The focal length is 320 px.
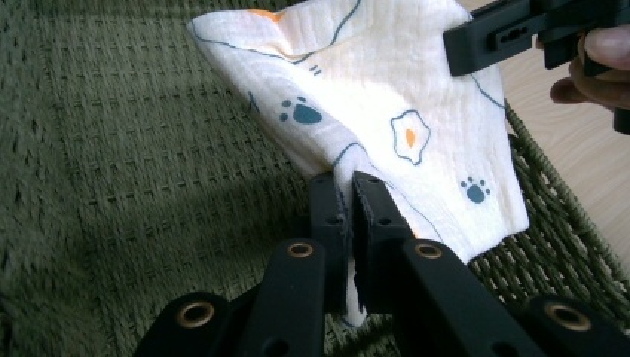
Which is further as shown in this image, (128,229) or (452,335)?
(128,229)

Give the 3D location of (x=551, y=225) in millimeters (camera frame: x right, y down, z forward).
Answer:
(147, 29, 199)

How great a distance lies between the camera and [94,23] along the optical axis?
0.838 feet

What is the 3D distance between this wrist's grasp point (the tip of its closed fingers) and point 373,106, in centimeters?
7.0

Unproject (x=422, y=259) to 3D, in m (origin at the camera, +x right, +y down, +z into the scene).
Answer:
(0.022, 0.017, 0.067)

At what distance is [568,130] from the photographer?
0.472m

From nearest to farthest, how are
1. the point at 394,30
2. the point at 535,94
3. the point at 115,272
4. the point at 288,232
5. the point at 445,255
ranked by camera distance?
the point at 445,255, the point at 394,30, the point at 115,272, the point at 288,232, the point at 535,94

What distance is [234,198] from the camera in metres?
0.238

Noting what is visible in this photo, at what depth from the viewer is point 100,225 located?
19.9 centimetres

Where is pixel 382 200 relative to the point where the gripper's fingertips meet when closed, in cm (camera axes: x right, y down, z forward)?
(0.9, -0.2, -2.4)

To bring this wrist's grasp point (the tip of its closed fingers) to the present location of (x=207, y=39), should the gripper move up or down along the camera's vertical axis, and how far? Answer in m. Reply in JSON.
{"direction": "up", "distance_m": 0.059}

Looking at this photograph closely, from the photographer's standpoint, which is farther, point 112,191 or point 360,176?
point 112,191

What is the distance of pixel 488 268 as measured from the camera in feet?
0.817

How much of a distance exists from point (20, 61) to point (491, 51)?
236 mm

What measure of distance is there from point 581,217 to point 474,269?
93mm

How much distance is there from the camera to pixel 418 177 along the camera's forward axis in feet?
0.527

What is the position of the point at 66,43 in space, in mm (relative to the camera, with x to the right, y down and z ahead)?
(-187, -101, 240)

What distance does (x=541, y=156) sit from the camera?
195mm

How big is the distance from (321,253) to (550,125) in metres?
0.522

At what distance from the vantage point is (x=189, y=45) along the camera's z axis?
11.06 inches

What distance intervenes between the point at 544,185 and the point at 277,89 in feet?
0.588

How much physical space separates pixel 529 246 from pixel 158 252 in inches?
9.59

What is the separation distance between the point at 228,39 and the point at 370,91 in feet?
0.248

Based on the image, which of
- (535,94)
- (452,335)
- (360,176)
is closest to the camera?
(452,335)

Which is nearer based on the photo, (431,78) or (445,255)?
(445,255)

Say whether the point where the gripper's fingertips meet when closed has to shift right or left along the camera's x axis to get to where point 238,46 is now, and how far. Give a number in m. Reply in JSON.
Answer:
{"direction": "left", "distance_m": 0.039}

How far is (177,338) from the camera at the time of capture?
0.164ft
